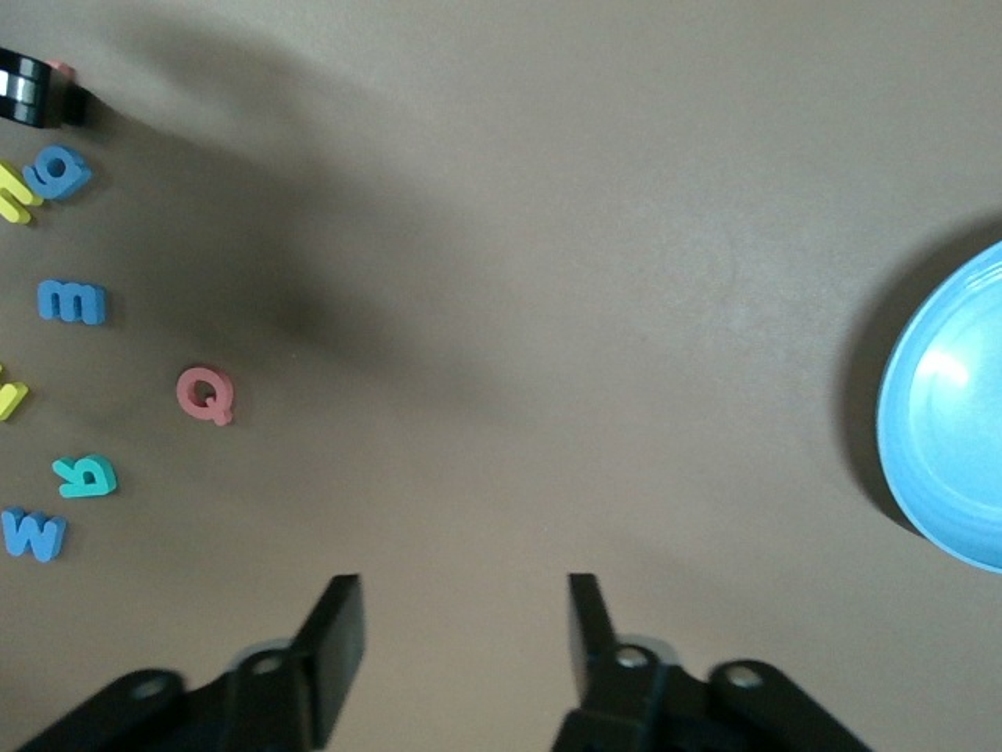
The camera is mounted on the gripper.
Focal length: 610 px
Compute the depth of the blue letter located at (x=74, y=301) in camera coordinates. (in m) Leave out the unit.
0.360
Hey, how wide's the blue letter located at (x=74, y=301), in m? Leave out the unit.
0.024
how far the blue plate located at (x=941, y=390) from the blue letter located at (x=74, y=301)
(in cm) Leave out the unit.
50.3
